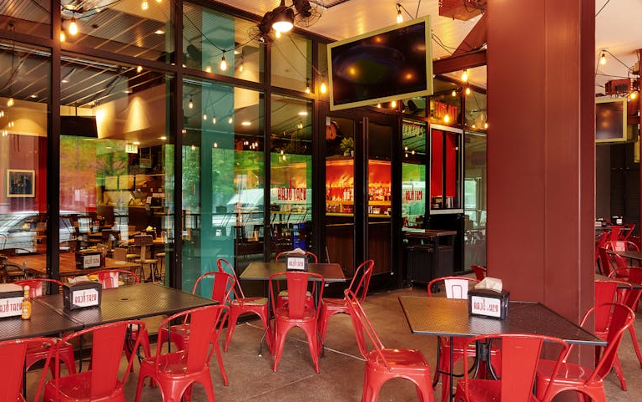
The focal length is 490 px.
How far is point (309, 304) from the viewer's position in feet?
16.7

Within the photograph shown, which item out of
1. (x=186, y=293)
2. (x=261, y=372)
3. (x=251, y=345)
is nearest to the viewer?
(x=186, y=293)

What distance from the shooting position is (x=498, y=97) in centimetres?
430

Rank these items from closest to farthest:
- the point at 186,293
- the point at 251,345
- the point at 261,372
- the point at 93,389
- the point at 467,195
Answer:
1. the point at 93,389
2. the point at 186,293
3. the point at 261,372
4. the point at 251,345
5. the point at 467,195

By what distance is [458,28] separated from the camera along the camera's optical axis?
24.7 feet

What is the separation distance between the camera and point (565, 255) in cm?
395

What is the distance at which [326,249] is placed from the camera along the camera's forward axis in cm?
752

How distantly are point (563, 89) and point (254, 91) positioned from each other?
387cm

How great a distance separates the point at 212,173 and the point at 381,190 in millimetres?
3627

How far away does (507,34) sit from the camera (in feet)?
14.0

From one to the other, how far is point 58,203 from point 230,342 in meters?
2.36

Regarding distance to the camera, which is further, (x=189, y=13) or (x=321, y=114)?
(x=321, y=114)

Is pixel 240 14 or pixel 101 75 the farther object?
pixel 240 14

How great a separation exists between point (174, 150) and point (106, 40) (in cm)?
138

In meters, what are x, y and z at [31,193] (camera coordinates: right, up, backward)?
(-3.09, 0.08, -4.93)

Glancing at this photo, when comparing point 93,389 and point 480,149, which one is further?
point 480,149

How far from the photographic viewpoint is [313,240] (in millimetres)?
7342

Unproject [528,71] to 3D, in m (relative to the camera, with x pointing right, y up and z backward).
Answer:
(1.66, 1.03, -4.16)

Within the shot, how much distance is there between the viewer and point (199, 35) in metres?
6.02

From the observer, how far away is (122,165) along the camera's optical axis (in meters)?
5.87

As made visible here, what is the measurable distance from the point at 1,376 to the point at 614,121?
969 centimetres

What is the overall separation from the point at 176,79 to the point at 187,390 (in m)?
3.64

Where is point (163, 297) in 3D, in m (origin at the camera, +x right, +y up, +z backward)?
(-1.23, -0.74, -3.64)
